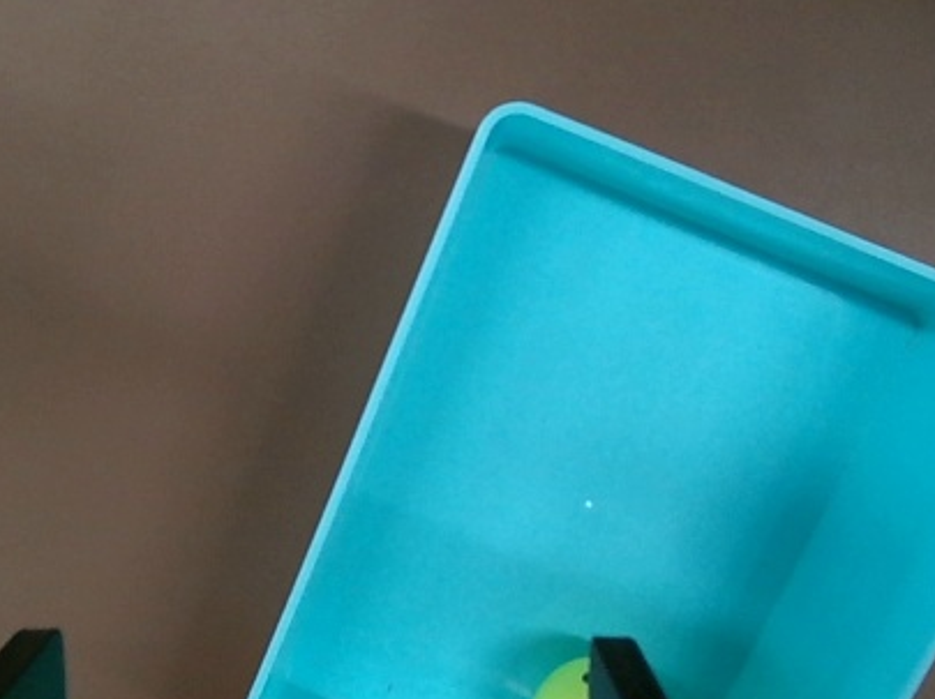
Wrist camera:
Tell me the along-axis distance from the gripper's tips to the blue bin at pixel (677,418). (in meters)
0.267 m
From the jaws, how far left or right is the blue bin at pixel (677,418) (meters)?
right by 0.151 m
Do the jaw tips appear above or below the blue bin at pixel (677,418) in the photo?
below
